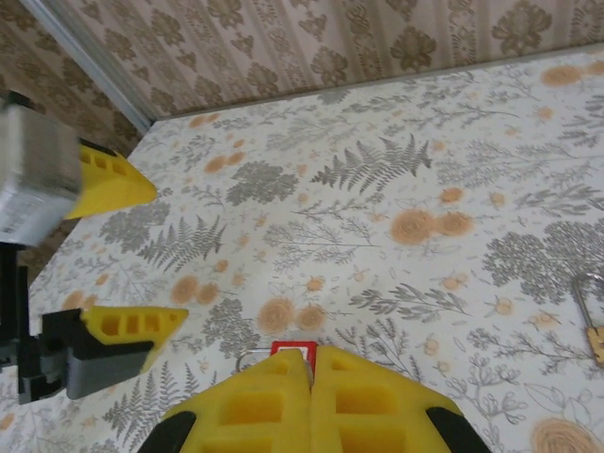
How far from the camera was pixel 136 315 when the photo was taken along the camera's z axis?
0.191 metres

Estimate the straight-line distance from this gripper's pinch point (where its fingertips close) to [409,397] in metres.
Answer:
0.033

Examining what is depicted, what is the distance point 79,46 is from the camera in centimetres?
73.9

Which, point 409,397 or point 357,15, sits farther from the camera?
point 357,15

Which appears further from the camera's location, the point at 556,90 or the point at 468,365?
the point at 556,90

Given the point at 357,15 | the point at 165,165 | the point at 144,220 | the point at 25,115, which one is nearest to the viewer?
the point at 25,115

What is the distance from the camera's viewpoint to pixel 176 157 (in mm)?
695

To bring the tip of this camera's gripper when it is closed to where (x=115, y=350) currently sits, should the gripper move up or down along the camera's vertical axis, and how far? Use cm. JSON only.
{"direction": "down", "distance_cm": 2.3}

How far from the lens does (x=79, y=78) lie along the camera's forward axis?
0.770 metres

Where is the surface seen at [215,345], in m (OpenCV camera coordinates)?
(-0.097, 0.131, 0.402)

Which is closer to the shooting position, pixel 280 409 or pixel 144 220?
pixel 280 409

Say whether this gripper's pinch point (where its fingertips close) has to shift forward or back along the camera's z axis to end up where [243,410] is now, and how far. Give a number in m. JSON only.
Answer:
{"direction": "back", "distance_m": 0.021}

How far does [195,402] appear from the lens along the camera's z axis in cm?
6.6

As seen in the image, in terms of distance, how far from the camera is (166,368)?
0.409m

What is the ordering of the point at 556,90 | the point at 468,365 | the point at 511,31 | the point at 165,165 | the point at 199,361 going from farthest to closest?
1. the point at 165,165
2. the point at 511,31
3. the point at 556,90
4. the point at 199,361
5. the point at 468,365

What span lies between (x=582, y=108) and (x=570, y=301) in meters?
0.234

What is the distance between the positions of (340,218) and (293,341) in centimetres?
16.0

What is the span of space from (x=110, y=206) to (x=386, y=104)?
0.414m

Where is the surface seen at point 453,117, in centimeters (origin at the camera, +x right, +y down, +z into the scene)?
(18.9, -13.8, 46.6)

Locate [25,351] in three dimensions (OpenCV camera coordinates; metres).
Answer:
(-0.131, 0.059, 0.172)

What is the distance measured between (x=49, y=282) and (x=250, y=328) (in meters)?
0.430

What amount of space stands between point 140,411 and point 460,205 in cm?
40.4

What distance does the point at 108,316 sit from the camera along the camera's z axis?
179mm

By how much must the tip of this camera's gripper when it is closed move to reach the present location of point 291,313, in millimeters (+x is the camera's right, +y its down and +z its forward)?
(-15, 56, 294)

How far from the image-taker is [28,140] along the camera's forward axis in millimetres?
139

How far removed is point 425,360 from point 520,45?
45.3 centimetres

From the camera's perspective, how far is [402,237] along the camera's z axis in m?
0.389
